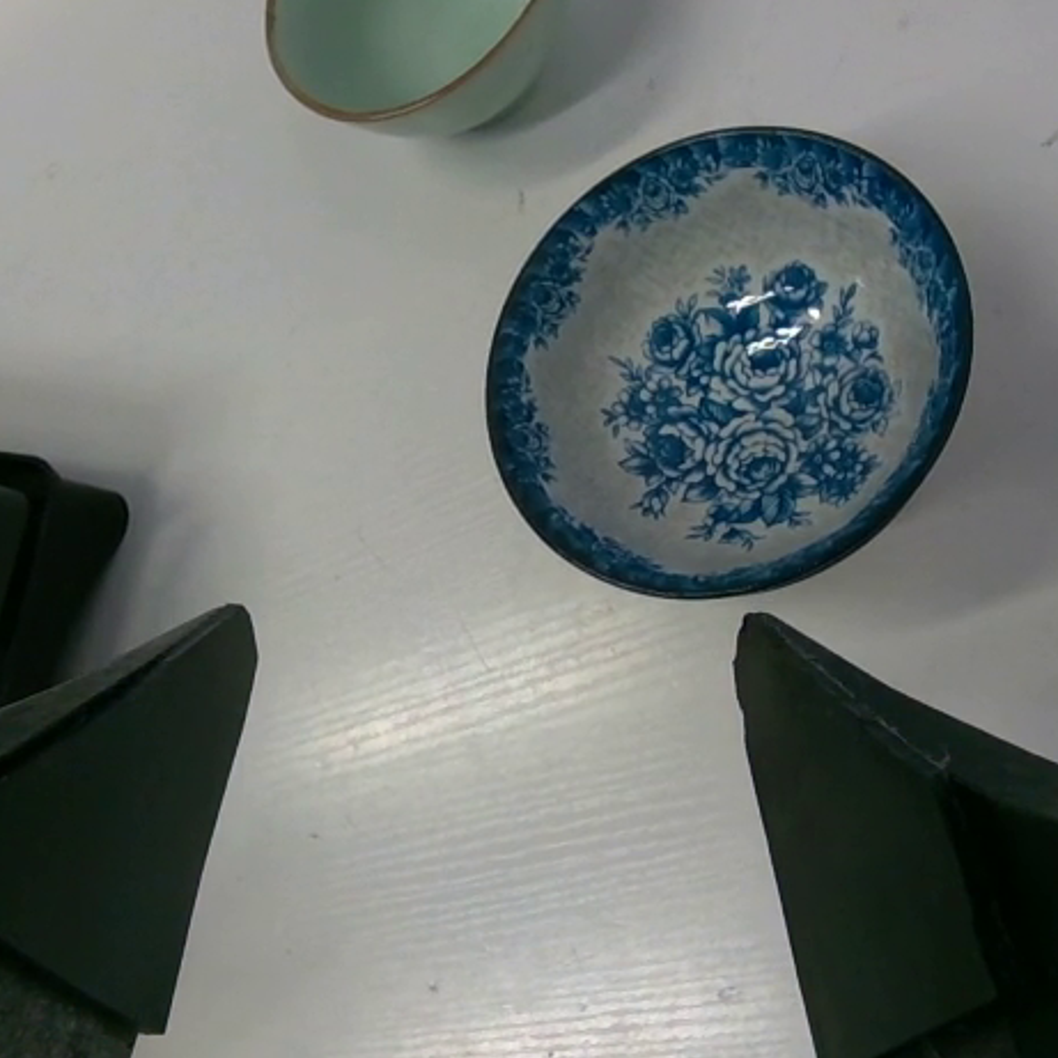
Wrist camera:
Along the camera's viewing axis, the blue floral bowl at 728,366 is 262 mm out.
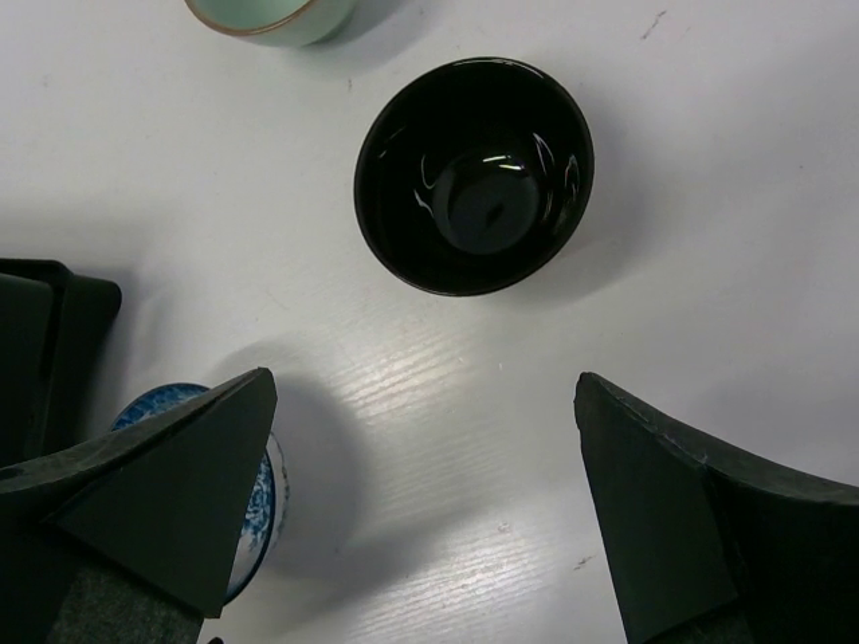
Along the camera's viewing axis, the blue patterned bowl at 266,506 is 282 mm out.
